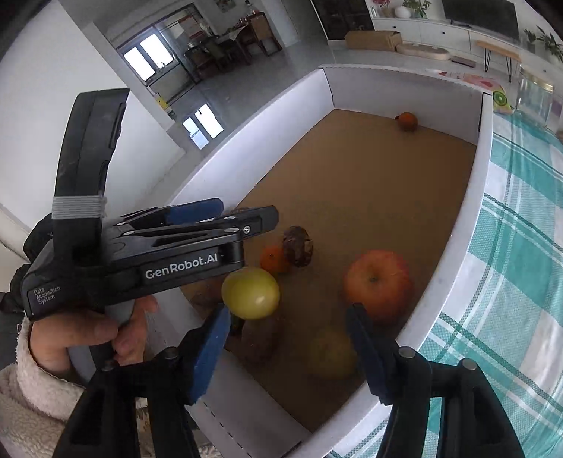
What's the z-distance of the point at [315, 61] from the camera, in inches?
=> ~87.1in.
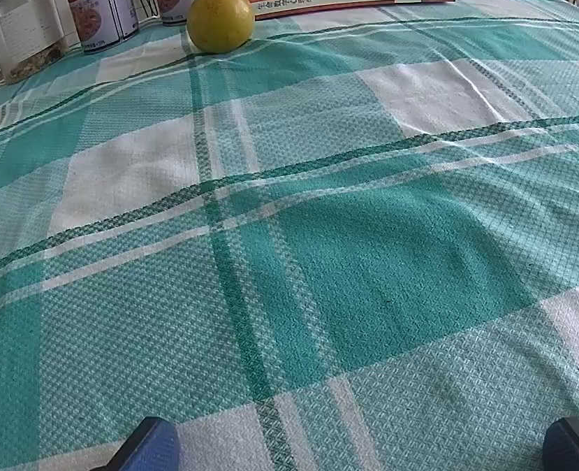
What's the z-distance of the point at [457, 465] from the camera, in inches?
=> ~3.6in.
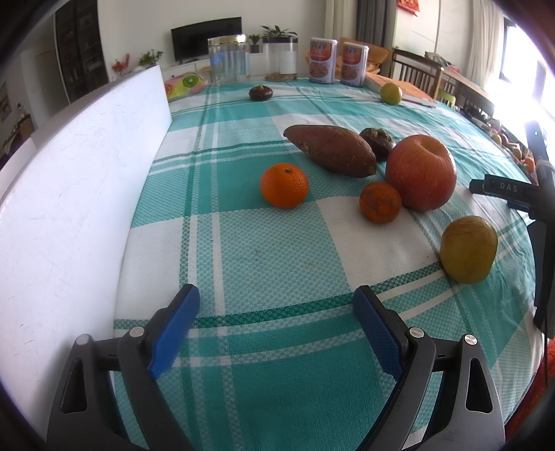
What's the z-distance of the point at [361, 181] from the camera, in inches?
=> ~7.0in.
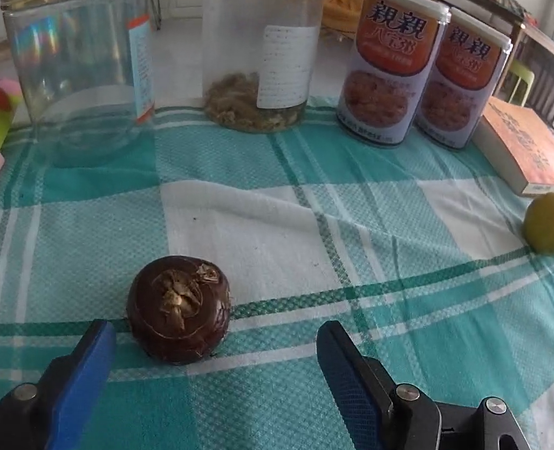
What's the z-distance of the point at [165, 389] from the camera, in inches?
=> ~4.4in.
